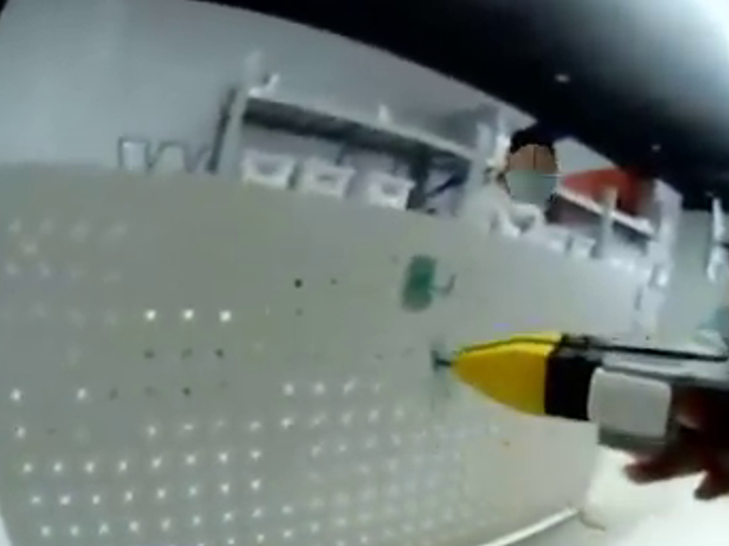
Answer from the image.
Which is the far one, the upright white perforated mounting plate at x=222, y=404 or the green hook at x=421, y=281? the green hook
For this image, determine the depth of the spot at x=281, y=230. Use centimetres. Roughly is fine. 31 centimetres
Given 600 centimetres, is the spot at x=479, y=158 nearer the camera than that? yes
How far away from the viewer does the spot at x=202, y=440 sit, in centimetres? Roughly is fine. 29 centimetres
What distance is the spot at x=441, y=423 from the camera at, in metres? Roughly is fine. 0.40 metres
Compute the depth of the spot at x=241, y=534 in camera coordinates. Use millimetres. 311 millimetres
